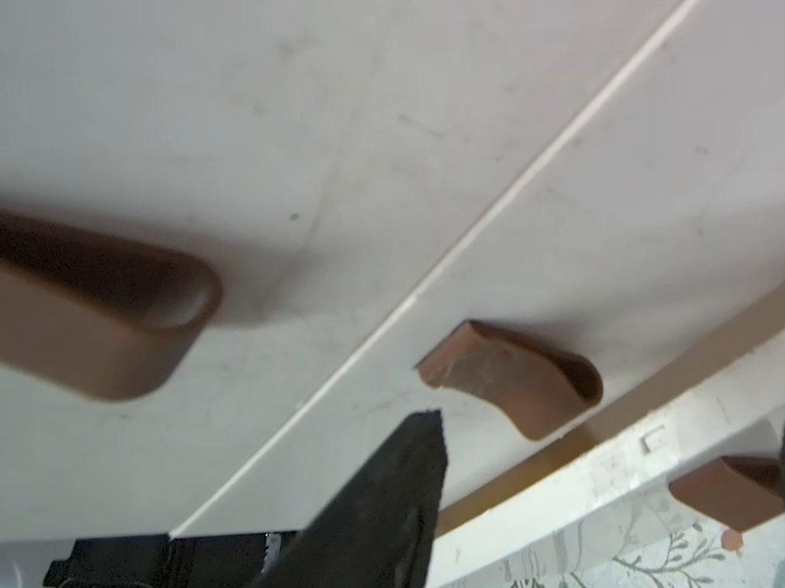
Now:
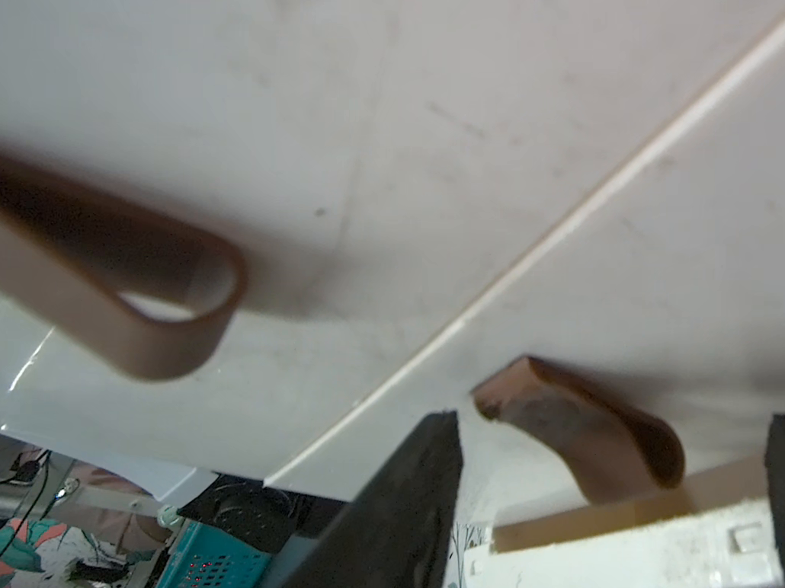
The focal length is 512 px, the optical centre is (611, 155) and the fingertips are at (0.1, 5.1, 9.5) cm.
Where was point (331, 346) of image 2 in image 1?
[284, 348]
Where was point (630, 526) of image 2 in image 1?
[558, 468]
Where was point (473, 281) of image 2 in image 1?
[425, 259]
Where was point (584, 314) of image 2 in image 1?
[519, 275]
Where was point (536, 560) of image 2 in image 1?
[473, 529]
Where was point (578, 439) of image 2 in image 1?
[513, 387]
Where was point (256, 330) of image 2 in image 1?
[210, 346]
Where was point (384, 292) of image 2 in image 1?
[344, 282]
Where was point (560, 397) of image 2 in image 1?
[500, 352]
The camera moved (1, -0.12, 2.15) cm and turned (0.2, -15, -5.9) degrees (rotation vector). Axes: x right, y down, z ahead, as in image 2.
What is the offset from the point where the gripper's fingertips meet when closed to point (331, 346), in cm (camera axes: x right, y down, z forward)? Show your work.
In image 1: (284, 348)
Lens distortion: small
With the camera's turn undone = (284, 348) rotated by (-0.2, 15, 5.9) degrees = (433, 303)
Disparity in x = 433 - 331 = 102 px
Pixels from centre = 433 - 611 = -178 px
Depth = (focal length * move right - pixels from centre * move ahead) / disparity = (512 * 1 - (-178) * 2.15) / 102 = (512 - (-382.7)) / 102 = 894.7 / 102 = 8.8 cm
Right of the camera ~ -4.8 cm
Down from the camera ~ 3.1 cm
From the fingertips = (right, down, depth) - fingertips = (-4.8, 3.1, 8.8) - (0.1, 5.1, 9.5) = (-4.9, -2.0, -0.7) cm
Would the fingertips close on that exact spot? no
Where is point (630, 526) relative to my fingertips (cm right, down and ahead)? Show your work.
In image 1: (558, 468)
Lens distortion: small
With the camera's turn undone = (558, 468) rotated by (-0.2, 15, 5.9) degrees = (660, 470)
Disparity in y = 470 - 526 = -56 px
Pixels from centre = 470 - 155 = 315 px
Depth = (focal length * move down - pixels from centre * move ahead) / disparity = (512 * (-0.12) - 315 * 2.15) / (-56) = (-61.44 - 677.25) / (-56) = -738.69 / (-56) = 13.2 cm
Right of the camera ~ 0.5 cm
Down from the camera ~ 9.0 cm
From the fingertips = (right, down, depth) - fingertips = (0.5, 9.0, 13.2) - (0.1, 5.1, 9.5) = (0.4, 3.9, 3.7) cm
Would the fingertips close on that exact spot? no
